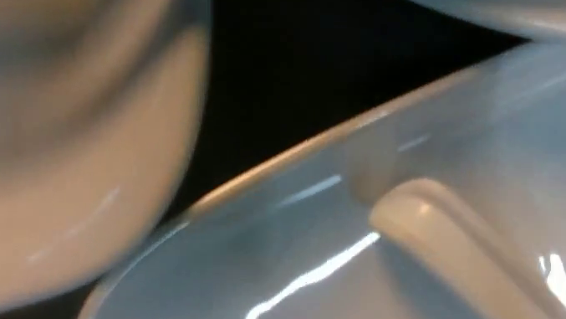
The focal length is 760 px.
- Which is more close to camera, the spoon at (482, 276) or point (507, 28)?
- point (507, 28)
- i need the depth for point (497, 185)
Answer in cm.
- about 15.8 centimetres
- please estimate depth for point (481, 147)
Answer in cm.
- about 15.6 centimetres
- What distance is point (261, 41) from the camera at in cm?
- about 15.7 centimetres
- Are the camera and point (270, 27) separated by more than 7.3 centimetres? Reply YES or NO.
- YES
- Distance of point (126, 316) from the lens in cm?
- about 15.6 centimetres
